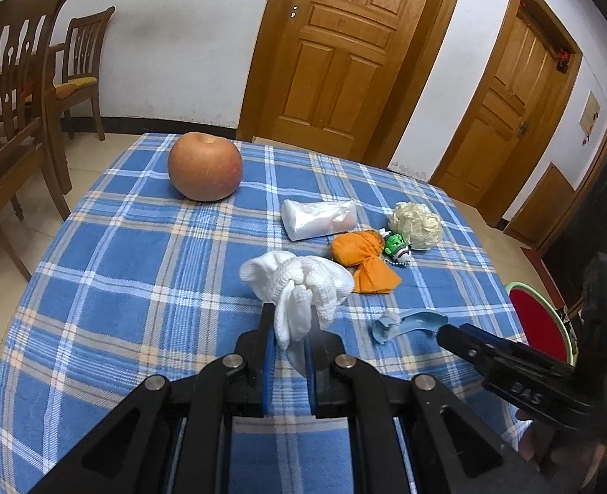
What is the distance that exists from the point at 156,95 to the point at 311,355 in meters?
1.709

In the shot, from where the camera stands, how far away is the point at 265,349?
8.3 cm

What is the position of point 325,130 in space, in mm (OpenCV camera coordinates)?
(159, -793, 1633)

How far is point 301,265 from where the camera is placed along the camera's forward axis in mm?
130

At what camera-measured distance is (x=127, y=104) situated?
1.178 meters

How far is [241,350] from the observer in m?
0.084

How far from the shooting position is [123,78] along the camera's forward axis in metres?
1.037

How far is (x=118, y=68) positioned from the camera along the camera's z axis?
0.973m

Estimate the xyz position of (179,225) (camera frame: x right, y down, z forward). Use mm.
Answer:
(-111, -19, 212)

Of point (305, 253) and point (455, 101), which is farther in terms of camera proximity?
point (455, 101)

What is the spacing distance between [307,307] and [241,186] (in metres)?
0.199

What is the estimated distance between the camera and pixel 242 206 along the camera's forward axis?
253 millimetres

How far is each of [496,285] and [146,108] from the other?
5.998 ft

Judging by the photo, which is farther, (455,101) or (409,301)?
(455,101)

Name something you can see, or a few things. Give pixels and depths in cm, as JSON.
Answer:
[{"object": "white cloth", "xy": [296, 286], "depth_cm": 12.5}]

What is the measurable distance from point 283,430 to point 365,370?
0.304ft

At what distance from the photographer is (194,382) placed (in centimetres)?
6.9

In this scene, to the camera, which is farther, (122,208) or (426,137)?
(426,137)
